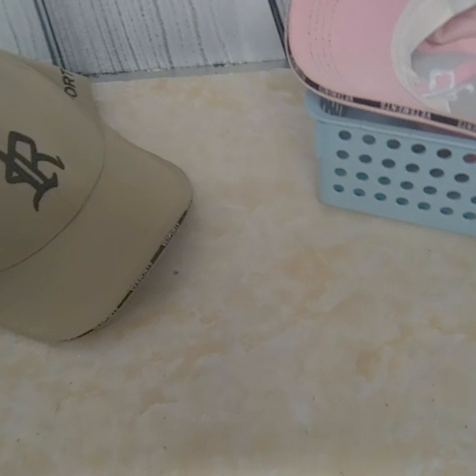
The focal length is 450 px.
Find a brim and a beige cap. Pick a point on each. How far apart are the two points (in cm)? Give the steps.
Brim: at (60, 293), depth: about 31.1 cm
Beige cap: at (11, 206), depth: about 29.0 cm
Gap across the image: about 5.7 cm
Depth gap = 31.1 - 29.0 = 2.1 cm
Total distance = sqrt(gap across the image^2 + depth gap^2) = sqrt(5.7^2 + 2.1^2) = 6.1 cm
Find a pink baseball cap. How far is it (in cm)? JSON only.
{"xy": [394, 39], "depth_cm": 27.5}
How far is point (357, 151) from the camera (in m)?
0.279
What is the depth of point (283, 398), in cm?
27.7
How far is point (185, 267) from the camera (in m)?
0.326
